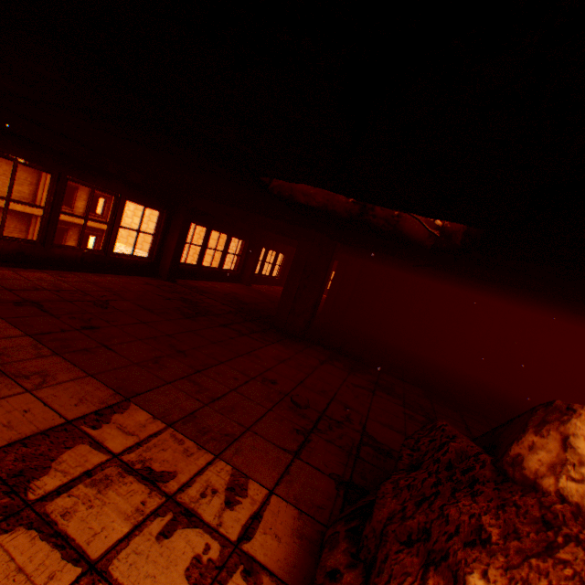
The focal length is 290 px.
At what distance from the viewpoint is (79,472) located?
6.58 ft

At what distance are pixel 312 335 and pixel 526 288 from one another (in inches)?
191

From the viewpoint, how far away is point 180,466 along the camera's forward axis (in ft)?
7.63

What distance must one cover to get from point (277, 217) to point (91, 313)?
164 inches

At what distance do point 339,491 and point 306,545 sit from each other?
2.26 feet

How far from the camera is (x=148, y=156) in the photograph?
466 centimetres

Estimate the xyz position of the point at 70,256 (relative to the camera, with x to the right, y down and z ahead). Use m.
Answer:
(-5.01, -0.82, 6.61)

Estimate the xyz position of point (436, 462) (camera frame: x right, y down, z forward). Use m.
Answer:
(0.77, 0.92, 1.57)

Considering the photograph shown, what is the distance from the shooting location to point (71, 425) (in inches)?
93.4

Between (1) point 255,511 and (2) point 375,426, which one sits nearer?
(1) point 255,511

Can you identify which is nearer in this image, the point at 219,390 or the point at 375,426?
the point at 219,390

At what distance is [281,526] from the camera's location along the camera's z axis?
2.11 metres

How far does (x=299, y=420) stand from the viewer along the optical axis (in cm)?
359

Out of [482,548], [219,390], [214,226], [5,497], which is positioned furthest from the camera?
[214,226]

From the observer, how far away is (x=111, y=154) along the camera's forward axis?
5762 millimetres

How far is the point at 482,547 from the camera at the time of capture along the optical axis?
1.12m

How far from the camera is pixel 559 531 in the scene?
3.50ft

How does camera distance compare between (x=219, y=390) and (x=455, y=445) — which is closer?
(x=455, y=445)

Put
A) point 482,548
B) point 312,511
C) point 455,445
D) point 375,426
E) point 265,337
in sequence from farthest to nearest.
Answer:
point 265,337
point 375,426
point 312,511
point 455,445
point 482,548

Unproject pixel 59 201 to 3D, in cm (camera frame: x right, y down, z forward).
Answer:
(-482, -188, 605)

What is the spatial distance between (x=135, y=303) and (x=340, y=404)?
4375 mm

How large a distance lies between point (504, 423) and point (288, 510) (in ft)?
5.44

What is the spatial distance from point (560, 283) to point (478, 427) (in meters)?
3.09
